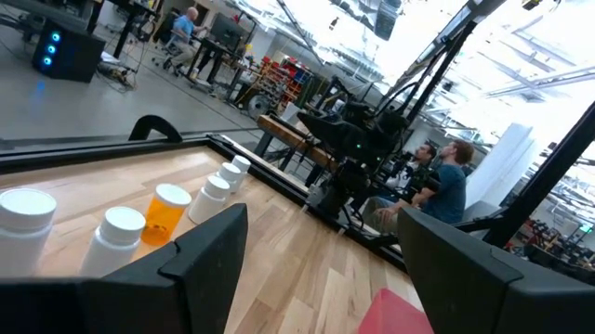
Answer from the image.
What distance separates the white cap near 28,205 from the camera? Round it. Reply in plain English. The camera depth at the white cap near 28,205 is 23 cm.
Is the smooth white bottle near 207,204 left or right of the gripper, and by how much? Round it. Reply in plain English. The lateral move that lines the hand up with the smooth white bottle near 207,204 is 15 cm left.
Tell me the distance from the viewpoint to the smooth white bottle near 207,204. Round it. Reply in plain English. Looking through the camera, the smooth white bottle near 207,204 is about 45 cm away.
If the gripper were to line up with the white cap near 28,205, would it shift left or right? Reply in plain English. The side of the gripper that the white cap near 28,205 is on is the left.
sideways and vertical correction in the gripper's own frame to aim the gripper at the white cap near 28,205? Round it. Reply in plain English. To center the white cap near 28,205 on the tool axis, the gripper moves 22 cm left and 5 cm down.
